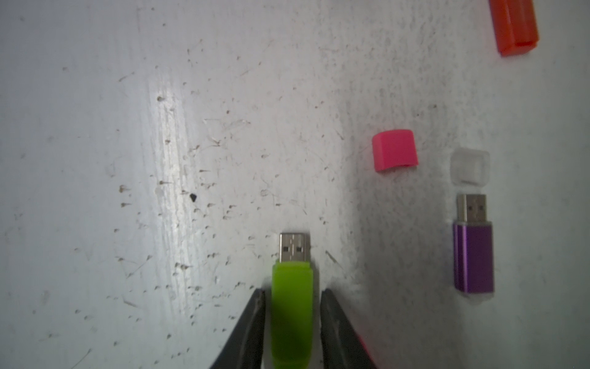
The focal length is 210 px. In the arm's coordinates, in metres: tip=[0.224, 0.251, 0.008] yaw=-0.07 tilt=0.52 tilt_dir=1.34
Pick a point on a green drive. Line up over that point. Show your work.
Green drive: at (293, 287)
Spot straight below the gripper: (294, 301)
Error right in the image ≈ -0.001 m
Error up in the image ≈ 0.008 m
Image right, in the arm's axes = (cos(yaw), sin(yaw)) = (cos(-0.07), sin(-0.07)) = (0.998, -0.070)
Image up, in the arm's axes = (-sin(yaw), cos(yaw)) = (0.070, 0.998)
Move = error right * image right + error up * image up = -0.001 * (0.998, -0.070) + 0.008 * (0.070, 0.998) = (0.000, 0.008) m
New position = tip + move = (0.224, 0.251) + (0.000, 0.008) = (0.224, 0.259) m
Length of the move = sqrt(0.000^2 + 0.008^2) = 0.008 m
Already lined up (within 0.02 m)? 0.008 < 0.02, so yes
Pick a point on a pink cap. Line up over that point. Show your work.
Pink cap: at (395, 150)
Spot straight below the gripper: (294, 301)
Error right in the image ≈ 0.048 m
Error up in the image ≈ 0.064 m
Image right, in the arm's axes = (cos(yaw), sin(yaw)) = (cos(-0.07), sin(-0.07)) = (0.998, -0.070)
Image up, in the arm's axes = (-sin(yaw), cos(yaw)) = (0.070, 0.998)
Move = error right * image right + error up * image up = 0.048 * (0.998, -0.070) + 0.064 * (0.070, 0.998) = (0.052, 0.061) m
New position = tip + move = (0.224, 0.251) + (0.052, 0.061) = (0.276, 0.312) m
Length of the move = sqrt(0.052^2 + 0.061^2) = 0.080 m
Already lined up (within 0.02 m)? 0.080 >= 0.02, so no
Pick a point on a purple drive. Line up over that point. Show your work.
Purple drive: at (473, 255)
Spot straight below the gripper: (294, 301)
Error right in the image ≈ 0.088 m
Error up in the image ≈ 0.018 m
Image right, in the arm's axes = (cos(yaw), sin(yaw)) = (cos(-0.07), sin(-0.07)) = (0.998, -0.070)
Image up, in the arm's axes = (-sin(yaw), cos(yaw)) = (0.070, 0.998)
Move = error right * image right + error up * image up = 0.088 * (0.998, -0.070) + 0.018 * (0.070, 0.998) = (0.089, 0.012) m
New position = tip + move = (0.224, 0.251) + (0.089, 0.012) = (0.313, 0.263) m
Length of the move = sqrt(0.089^2 + 0.012^2) = 0.090 m
Already lined up (within 0.02 m)? 0.090 >= 0.02, so no
